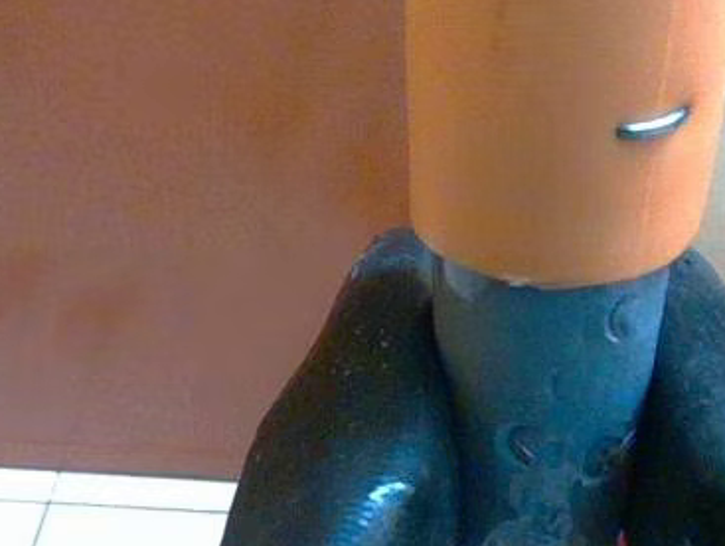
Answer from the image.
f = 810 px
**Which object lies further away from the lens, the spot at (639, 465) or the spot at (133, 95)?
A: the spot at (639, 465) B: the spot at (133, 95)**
B

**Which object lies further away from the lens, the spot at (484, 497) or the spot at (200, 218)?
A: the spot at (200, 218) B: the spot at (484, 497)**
A

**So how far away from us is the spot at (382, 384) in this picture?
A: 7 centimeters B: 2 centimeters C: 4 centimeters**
A

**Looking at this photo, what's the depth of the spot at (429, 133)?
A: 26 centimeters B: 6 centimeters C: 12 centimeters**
B

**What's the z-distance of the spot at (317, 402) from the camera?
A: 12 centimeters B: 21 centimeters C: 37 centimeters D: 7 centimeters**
D

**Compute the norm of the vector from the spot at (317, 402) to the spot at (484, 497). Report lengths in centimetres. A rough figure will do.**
2 centimeters

